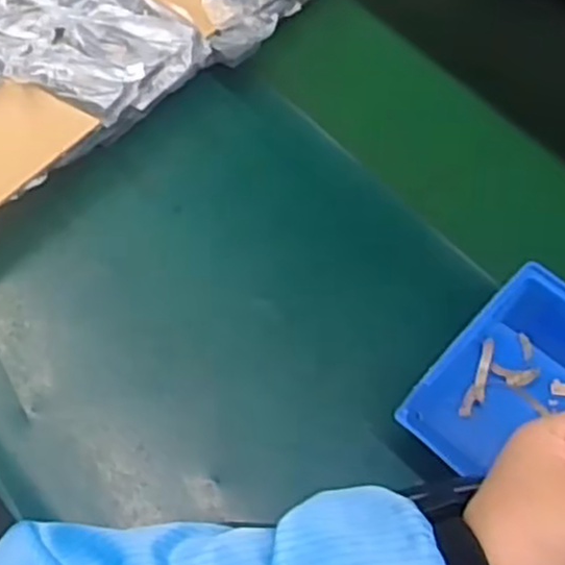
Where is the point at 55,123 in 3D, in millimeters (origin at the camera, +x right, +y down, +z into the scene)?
(-167, -116, 563)

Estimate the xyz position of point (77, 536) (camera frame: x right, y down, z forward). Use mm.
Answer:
(-109, 135, 402)

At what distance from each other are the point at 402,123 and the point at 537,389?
0.255 metres

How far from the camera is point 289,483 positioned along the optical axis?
0.483m

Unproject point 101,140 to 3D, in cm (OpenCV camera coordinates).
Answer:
(-13.5, -10.5, 57.3)

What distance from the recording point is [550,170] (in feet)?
2.109

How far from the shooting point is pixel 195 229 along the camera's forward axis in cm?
58.5

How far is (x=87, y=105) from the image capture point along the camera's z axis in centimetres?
56.5

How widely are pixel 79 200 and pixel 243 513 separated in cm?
26.5

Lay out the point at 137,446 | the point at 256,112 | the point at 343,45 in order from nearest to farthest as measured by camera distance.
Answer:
the point at 137,446, the point at 256,112, the point at 343,45

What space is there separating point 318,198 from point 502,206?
0.483ft

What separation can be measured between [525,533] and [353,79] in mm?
453

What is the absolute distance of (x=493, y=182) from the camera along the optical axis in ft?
2.101

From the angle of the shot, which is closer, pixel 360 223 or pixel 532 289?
pixel 532 289

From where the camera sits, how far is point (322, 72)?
2.330 feet

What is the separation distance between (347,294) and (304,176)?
0.352 feet

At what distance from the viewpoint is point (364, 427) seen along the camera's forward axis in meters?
0.504

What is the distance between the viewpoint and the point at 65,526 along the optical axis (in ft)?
1.350

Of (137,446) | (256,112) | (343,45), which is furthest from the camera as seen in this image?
(343,45)

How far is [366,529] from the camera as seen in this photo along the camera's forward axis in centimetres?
36.1

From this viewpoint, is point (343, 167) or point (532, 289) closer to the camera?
point (532, 289)

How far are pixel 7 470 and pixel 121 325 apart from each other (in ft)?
0.414

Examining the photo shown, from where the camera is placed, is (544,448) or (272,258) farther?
(272,258)
